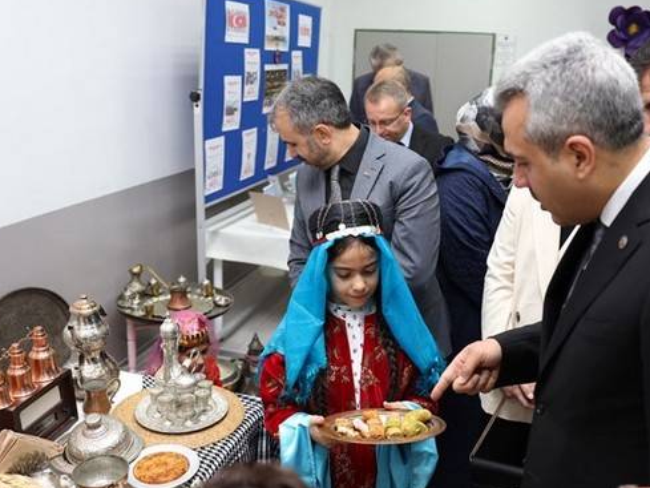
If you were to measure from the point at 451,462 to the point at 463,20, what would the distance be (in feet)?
15.8

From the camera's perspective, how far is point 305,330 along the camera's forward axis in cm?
169

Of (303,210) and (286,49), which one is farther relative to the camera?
(286,49)

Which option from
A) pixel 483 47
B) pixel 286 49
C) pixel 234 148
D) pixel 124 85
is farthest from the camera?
pixel 483 47

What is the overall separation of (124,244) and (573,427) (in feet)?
8.25

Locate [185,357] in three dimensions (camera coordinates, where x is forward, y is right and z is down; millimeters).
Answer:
(2162, -473, 384)

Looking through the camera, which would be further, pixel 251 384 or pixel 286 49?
pixel 286 49

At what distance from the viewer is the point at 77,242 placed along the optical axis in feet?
9.16

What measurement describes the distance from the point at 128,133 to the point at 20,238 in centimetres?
81

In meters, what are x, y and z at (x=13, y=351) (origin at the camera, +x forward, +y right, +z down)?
(1.59, -0.77, 0.27)

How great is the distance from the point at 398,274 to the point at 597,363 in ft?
2.60

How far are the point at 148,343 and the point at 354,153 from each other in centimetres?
182

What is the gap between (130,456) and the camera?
62.9 inches

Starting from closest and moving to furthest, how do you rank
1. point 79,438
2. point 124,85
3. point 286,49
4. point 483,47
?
point 79,438
point 124,85
point 286,49
point 483,47

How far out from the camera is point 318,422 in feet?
5.22

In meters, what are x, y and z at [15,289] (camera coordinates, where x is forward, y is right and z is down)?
(2.47, -1.19, 0.17)

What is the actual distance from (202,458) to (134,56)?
6.89 ft

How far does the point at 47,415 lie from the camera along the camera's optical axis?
5.52 ft

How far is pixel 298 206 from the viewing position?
245 centimetres

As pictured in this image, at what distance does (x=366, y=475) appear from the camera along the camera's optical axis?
1764 millimetres

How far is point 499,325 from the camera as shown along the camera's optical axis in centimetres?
202

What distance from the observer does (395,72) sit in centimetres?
414
